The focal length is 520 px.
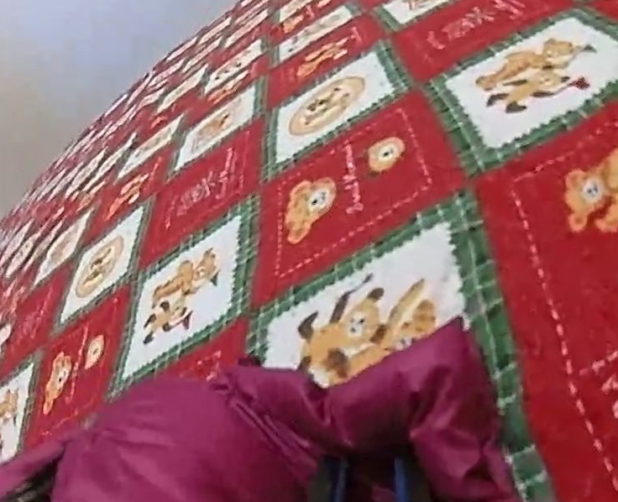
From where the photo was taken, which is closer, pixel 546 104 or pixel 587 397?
pixel 587 397

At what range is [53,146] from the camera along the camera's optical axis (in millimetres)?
2063

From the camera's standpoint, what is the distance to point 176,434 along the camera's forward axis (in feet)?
0.378

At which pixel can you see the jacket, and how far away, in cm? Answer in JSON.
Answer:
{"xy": [185, 467], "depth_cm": 10.5}

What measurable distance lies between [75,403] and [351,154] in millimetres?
198

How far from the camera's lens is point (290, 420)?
0.115 metres

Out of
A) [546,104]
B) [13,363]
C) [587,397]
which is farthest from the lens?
[13,363]

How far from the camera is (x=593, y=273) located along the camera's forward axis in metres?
0.117

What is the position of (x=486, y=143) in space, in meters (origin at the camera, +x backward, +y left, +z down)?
(-0.181, -0.064, -0.041)

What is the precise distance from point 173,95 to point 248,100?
1.044 feet

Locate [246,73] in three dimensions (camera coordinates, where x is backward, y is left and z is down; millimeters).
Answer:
(-480, 63, -174)

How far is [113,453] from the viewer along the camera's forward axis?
4.39 inches

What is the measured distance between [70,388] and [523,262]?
0.846 feet

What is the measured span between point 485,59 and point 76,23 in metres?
2.093

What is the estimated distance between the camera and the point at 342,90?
301 mm

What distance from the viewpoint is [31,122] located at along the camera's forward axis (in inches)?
78.26

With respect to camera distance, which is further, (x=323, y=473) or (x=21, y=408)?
(x=21, y=408)

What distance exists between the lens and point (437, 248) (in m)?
0.159
